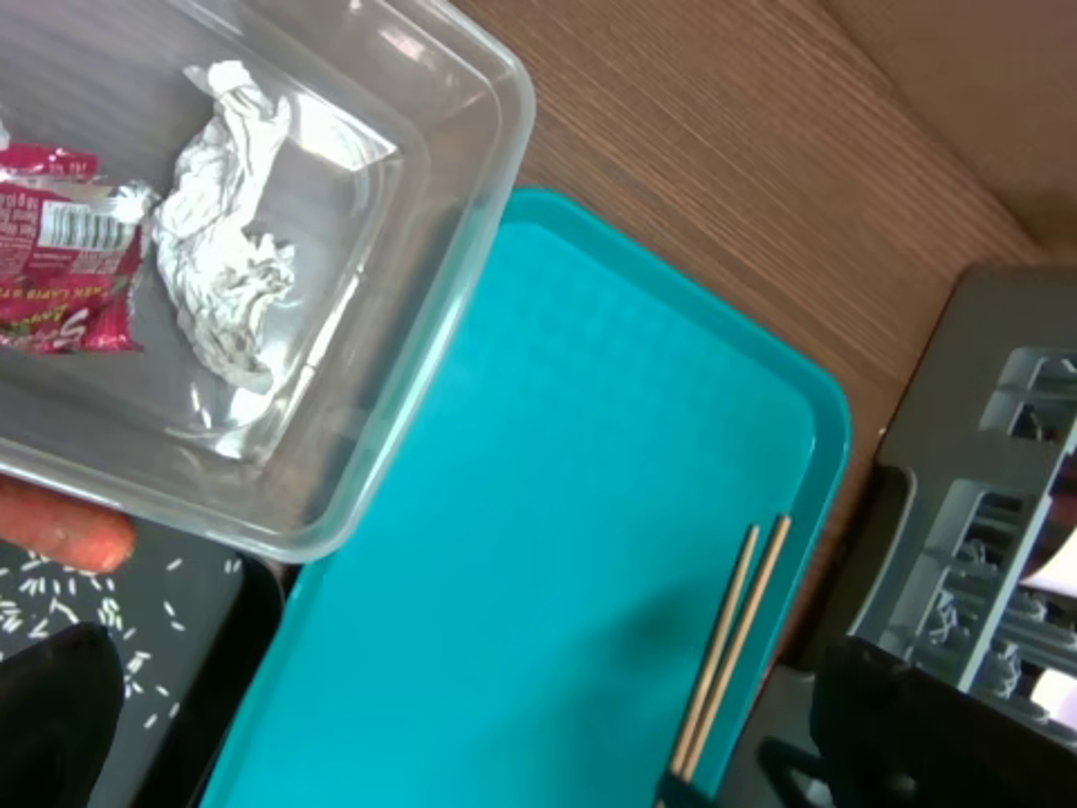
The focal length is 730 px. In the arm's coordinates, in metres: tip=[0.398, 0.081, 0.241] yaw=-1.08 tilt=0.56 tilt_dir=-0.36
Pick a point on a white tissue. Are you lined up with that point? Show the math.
White tissue: at (225, 268)
Going straight down, the gripper lands at: (223, 431)
Gap right in the picture ≈ -0.002 m
Gap up in the picture ≈ 0.067 m
Picture right, in the arm's axes = (cos(yaw), sin(yaw)) = (cos(-1.08), sin(-1.08)) = (0.471, -0.882)
Picture up, in the arm's axes = (-sin(yaw), cos(yaw)) = (0.882, 0.471)
Move = gap right · picture right + gap up · picture up = -0.002 · (0.471, -0.882) + 0.067 · (0.882, 0.471) = (0.058, 0.033) m
New position = tip + move = (0.398, 0.081) + (0.058, 0.033) = (0.456, 0.114) m
Distance to move = √(0.058² + 0.033²) = 0.067 m
Lined up (within 0.02 m)? 0.067 ≥ 0.02, so no
